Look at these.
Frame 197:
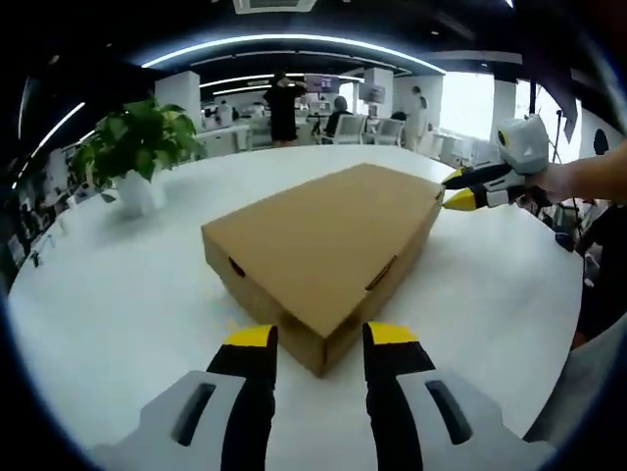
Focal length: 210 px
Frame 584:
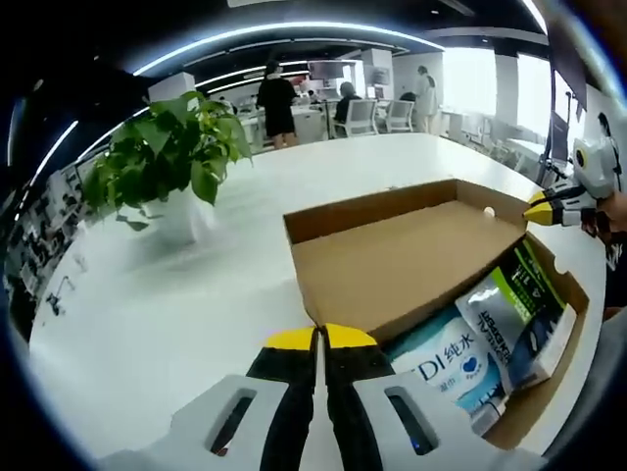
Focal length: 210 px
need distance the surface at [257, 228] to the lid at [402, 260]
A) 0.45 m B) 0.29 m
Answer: B
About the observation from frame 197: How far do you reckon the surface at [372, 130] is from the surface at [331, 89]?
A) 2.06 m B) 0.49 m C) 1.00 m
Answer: C
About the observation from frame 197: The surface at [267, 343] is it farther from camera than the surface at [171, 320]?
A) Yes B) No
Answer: B
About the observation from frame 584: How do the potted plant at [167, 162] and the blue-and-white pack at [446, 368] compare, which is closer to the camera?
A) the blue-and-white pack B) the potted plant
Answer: A
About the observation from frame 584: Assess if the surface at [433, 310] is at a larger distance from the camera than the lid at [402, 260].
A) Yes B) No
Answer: B
